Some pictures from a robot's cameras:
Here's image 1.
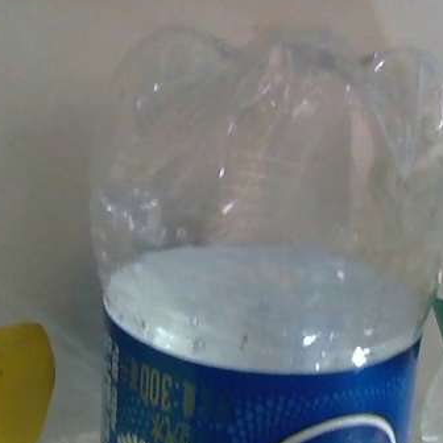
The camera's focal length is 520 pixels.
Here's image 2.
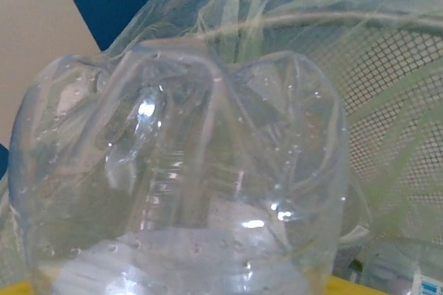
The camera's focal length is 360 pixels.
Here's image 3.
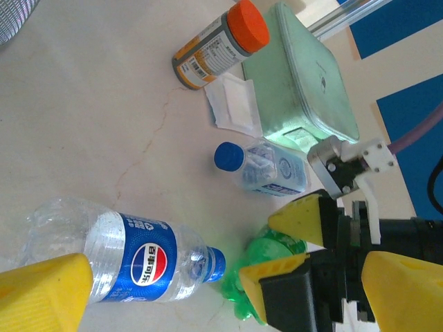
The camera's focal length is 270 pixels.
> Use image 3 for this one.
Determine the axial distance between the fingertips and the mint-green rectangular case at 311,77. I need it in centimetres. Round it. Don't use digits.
forty centimetres
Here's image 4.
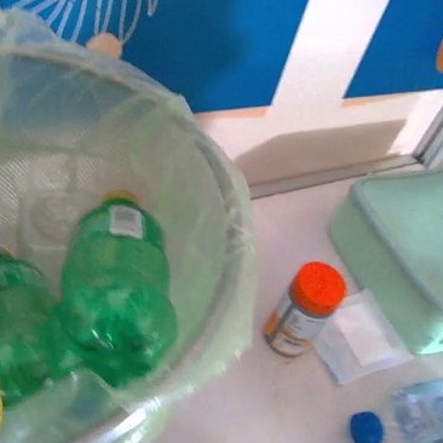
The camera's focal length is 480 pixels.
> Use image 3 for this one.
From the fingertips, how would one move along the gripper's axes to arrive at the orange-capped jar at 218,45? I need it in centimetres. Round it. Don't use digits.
left by one centimetre, up by six centimetres, forward by twenty-four centimetres
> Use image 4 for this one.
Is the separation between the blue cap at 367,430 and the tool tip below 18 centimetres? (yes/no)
no
